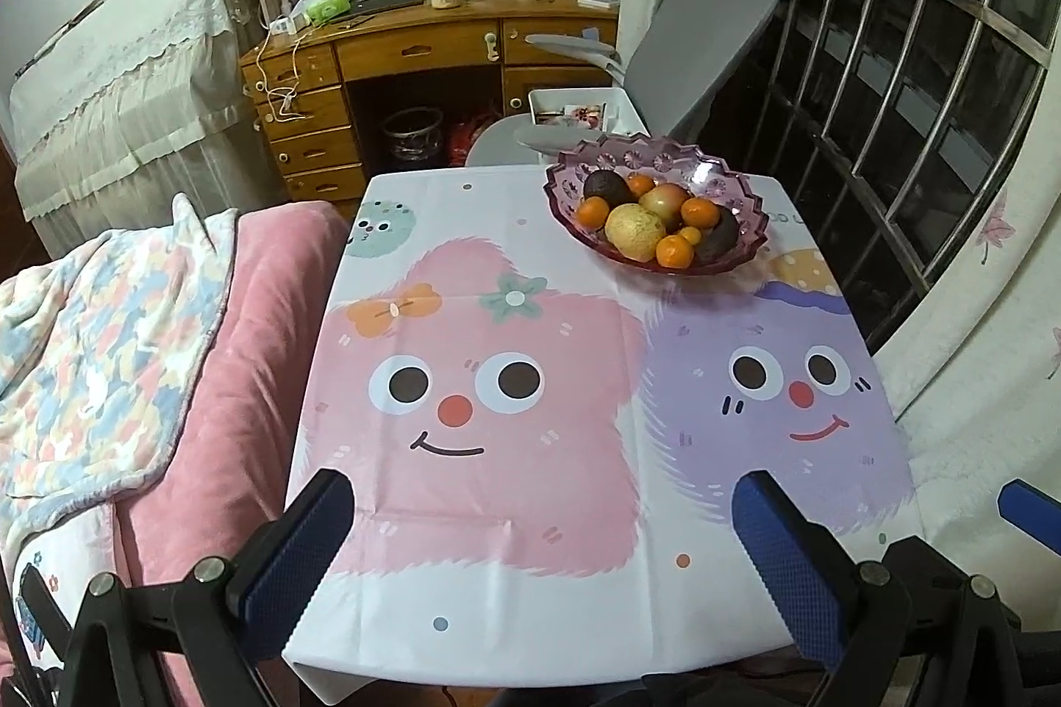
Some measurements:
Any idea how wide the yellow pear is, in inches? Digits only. 2.4
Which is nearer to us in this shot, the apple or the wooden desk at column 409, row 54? apple
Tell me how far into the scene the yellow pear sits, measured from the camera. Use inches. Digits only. 18.3
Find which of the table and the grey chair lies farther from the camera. grey chair
